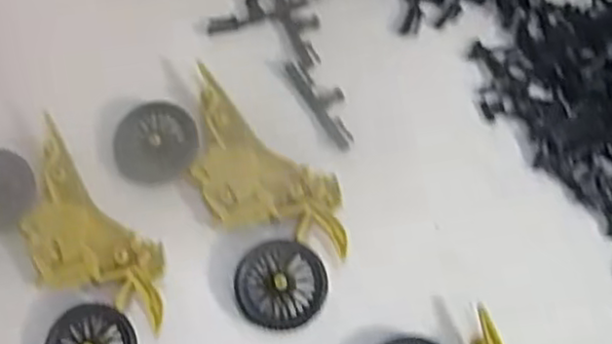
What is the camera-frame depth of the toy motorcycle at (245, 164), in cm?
30.4
